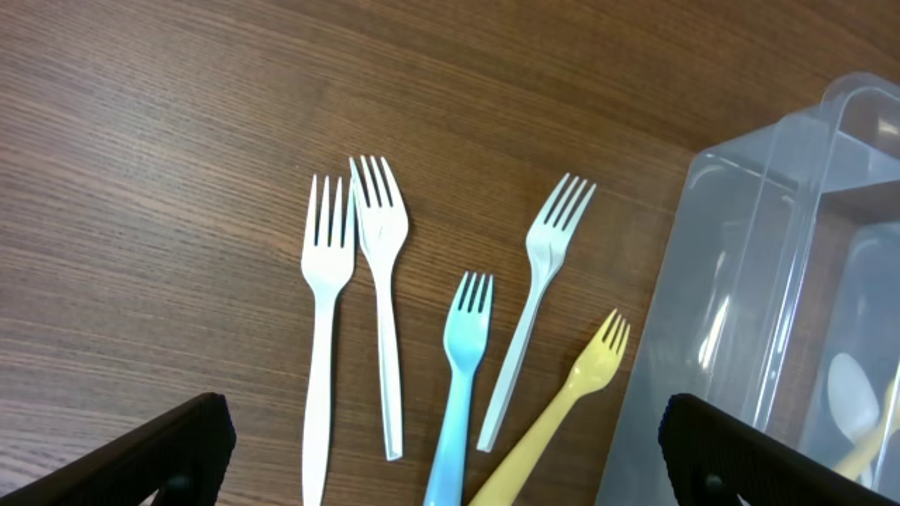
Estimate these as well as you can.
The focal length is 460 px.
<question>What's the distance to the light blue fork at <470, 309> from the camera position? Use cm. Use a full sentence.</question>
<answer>The camera is separated from the light blue fork at <470, 309> by 26.1cm.</answer>
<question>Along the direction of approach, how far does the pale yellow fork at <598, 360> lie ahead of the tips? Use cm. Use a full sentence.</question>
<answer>For the fingertips to be even with the pale yellow fork at <598, 360>, the arm must advance 14.6cm.</answer>
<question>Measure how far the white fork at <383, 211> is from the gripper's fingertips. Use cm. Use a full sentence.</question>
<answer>The white fork at <383, 211> is located 16.6cm from the end effector's fingertips.</answer>
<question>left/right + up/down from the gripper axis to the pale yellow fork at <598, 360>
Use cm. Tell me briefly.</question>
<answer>You'd move 8.9cm to the right and 10.5cm down.</answer>
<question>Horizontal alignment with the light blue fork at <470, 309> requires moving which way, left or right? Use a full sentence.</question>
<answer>To grasp the light blue fork at <470, 309>, the jaws have to slide right.</answer>
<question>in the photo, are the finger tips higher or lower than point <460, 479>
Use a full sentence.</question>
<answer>The finger tips are higher in the photo.</answer>
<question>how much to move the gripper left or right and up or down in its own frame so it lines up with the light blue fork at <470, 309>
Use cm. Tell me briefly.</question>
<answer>It's 1.2cm to the right and 7.1cm down.</answer>
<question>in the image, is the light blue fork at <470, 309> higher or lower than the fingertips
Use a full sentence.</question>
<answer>The light blue fork at <470, 309> is higher in the image.</answer>
